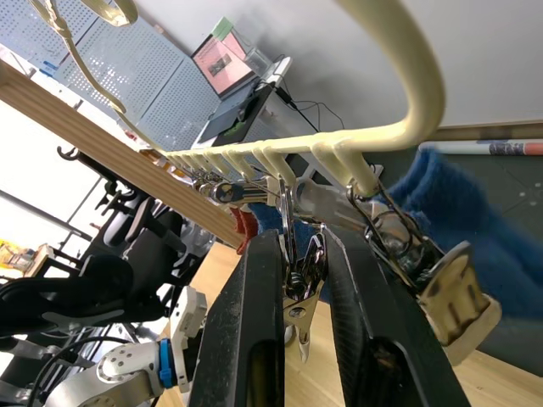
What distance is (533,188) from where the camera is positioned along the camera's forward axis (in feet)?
3.041

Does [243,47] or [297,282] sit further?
[243,47]

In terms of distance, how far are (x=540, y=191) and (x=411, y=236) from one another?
1.086 meters

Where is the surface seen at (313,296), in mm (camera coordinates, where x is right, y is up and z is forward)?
(13, -28, 99)

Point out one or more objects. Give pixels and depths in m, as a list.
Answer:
- empty metal clip (293, 287): 0.096 m

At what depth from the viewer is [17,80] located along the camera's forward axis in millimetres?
413

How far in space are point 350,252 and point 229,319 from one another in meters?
0.031

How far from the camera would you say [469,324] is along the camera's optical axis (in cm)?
9.2

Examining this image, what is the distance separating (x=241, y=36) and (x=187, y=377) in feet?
3.548

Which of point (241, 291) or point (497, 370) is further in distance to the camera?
point (497, 370)

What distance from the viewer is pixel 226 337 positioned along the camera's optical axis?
61 mm

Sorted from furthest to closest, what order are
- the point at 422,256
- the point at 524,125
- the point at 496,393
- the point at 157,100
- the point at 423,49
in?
1. the point at 157,100
2. the point at 524,125
3. the point at 496,393
4. the point at 422,256
5. the point at 423,49

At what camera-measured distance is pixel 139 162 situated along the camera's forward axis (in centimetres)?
48.6

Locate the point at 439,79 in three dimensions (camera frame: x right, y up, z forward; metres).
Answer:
(0.034, 0.025, 0.067)

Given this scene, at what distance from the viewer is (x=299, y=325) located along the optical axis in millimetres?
106

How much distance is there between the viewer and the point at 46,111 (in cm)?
43.0

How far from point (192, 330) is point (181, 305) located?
2.9 cm

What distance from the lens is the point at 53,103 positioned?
0.432m
